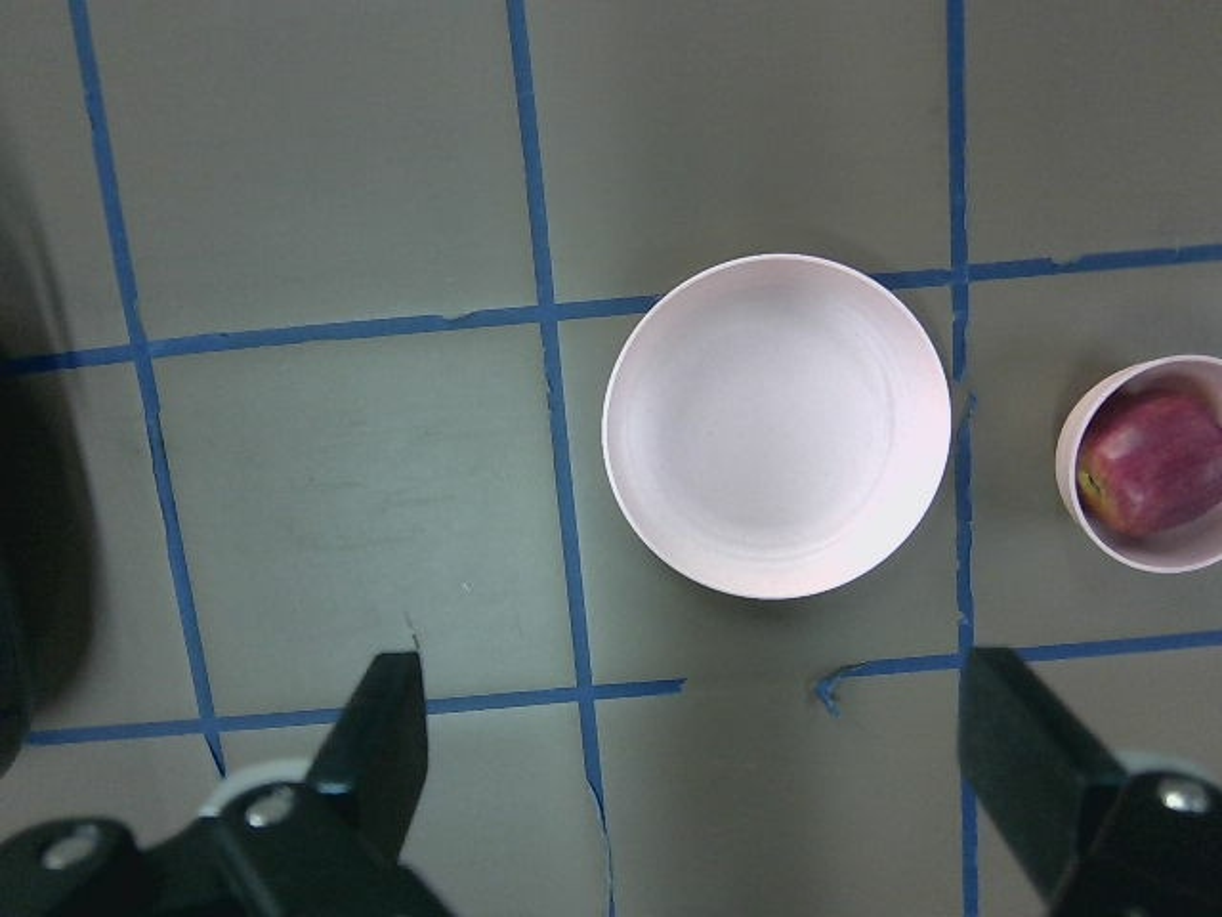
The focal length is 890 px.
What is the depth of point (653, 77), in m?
0.492
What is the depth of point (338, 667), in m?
0.551
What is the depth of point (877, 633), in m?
0.550
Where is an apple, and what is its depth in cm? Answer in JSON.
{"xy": [1150, 467], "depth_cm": 46.9}
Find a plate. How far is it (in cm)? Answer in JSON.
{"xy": [779, 423], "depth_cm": 52.2}
